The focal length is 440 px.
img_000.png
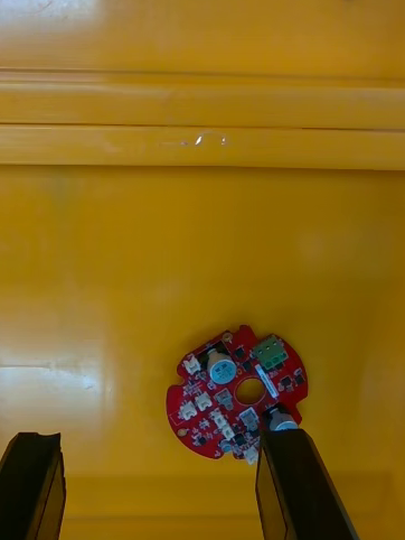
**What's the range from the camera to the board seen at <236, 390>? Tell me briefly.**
Close to 11.2 inches.

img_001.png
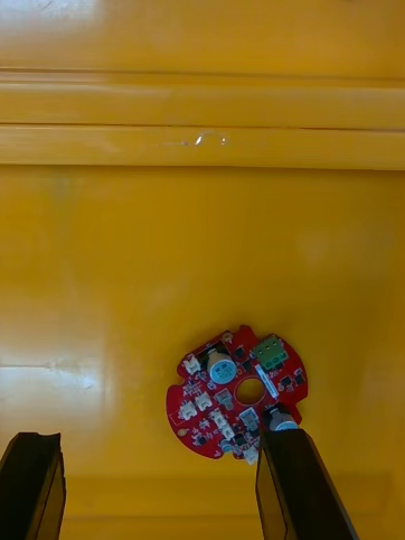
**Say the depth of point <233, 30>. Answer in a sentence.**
It's roughly 8.2 inches from the lens.

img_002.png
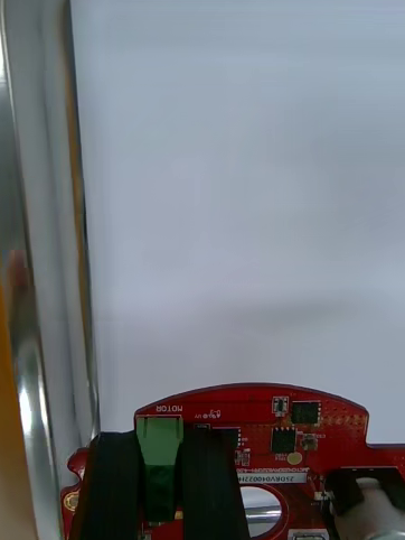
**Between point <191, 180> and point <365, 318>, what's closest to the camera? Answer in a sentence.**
That's point <191, 180>.

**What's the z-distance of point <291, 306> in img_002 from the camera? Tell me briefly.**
About 6.9 inches from the camera.

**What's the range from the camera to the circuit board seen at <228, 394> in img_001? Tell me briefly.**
Around 11.0 inches.

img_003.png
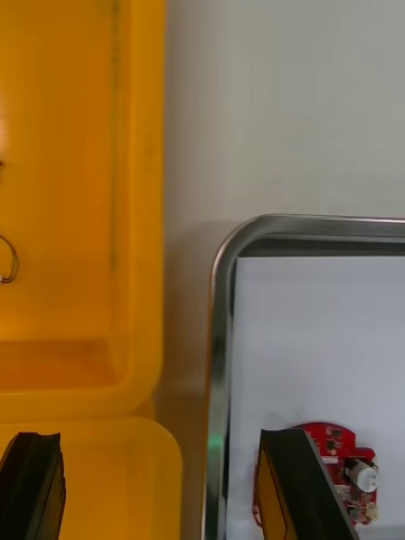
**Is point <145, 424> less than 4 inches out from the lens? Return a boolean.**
false

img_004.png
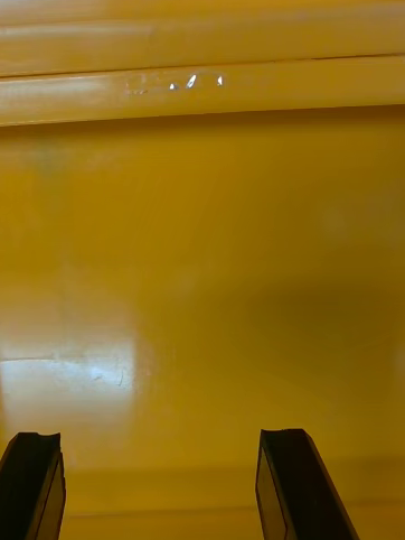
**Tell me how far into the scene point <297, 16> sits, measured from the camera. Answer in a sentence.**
Its depth is about 5.2 inches.

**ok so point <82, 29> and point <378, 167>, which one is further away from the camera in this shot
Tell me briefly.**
Looks like point <378, 167>.

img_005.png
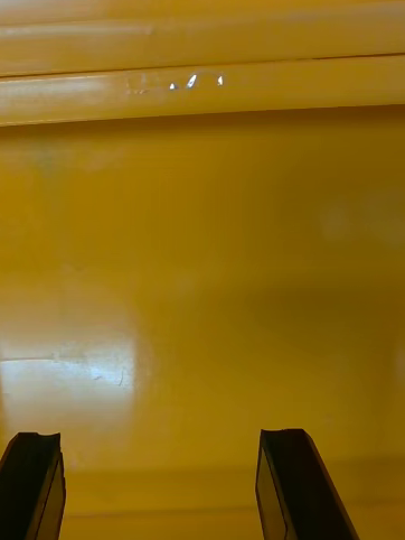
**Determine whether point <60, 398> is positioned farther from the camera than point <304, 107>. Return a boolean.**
true

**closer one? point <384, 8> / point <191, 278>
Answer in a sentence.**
Point <384, 8> is closer to the camera.

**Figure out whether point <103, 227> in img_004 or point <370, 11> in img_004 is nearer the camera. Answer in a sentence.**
Point <370, 11> in img_004 is in front.

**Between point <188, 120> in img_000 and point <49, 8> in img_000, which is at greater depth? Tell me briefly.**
Farther: point <49, 8> in img_000

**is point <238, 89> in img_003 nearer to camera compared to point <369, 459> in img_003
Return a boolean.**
true

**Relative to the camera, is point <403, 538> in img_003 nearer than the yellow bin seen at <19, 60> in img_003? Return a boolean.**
false

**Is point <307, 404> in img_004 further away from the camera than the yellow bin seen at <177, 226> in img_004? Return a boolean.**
true

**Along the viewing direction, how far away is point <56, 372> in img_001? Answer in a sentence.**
Its depth is about 10.8 inches.

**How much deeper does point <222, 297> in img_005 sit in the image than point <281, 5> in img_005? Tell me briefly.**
2.3 inches behind.

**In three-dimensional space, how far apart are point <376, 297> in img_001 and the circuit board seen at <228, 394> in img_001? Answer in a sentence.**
It's about 4.2 inches.

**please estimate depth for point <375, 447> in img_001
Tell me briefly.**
Roughly 12.8 inches.

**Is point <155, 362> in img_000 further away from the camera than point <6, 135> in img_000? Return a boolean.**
true

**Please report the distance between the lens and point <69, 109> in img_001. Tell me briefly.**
Close to 6.1 inches.

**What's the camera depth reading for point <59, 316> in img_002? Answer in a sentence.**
It's roughly 5.9 inches from the lens.

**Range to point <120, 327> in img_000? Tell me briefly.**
10.5 inches or so.

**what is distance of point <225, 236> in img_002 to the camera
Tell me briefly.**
6.3 inches from the camera.

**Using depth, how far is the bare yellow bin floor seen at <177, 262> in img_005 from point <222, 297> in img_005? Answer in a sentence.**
I get 1.3 inches.

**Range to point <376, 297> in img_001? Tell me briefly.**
10.8 inches, roughly.

